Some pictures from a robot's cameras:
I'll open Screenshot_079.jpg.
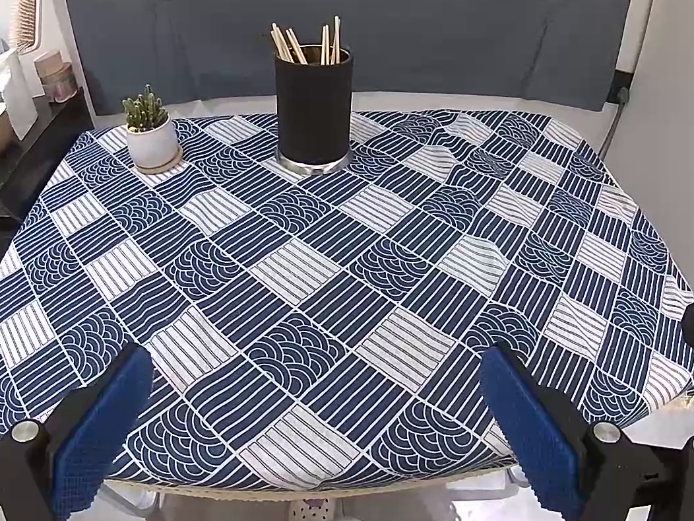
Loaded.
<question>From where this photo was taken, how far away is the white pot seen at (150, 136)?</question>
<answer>Looks like 54.0 centimetres.</answer>
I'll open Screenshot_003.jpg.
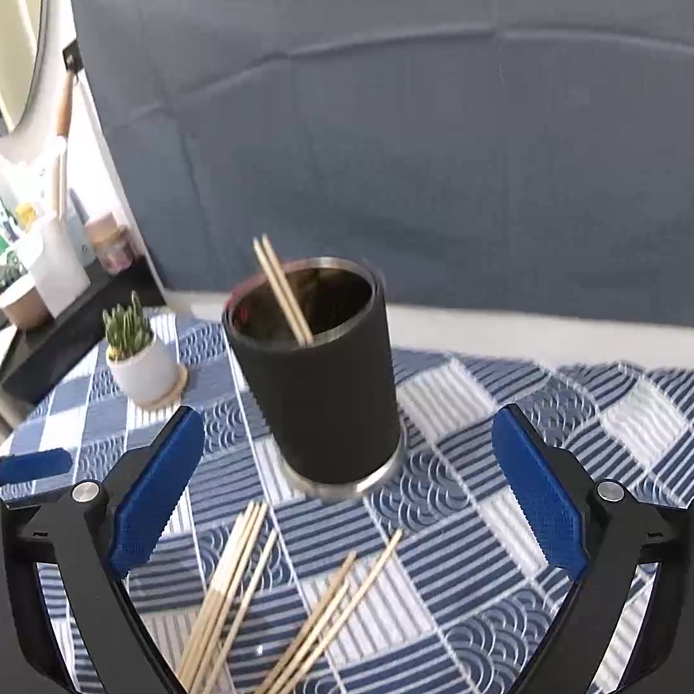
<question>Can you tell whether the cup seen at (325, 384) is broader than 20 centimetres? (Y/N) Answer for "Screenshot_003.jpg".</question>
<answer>N</answer>
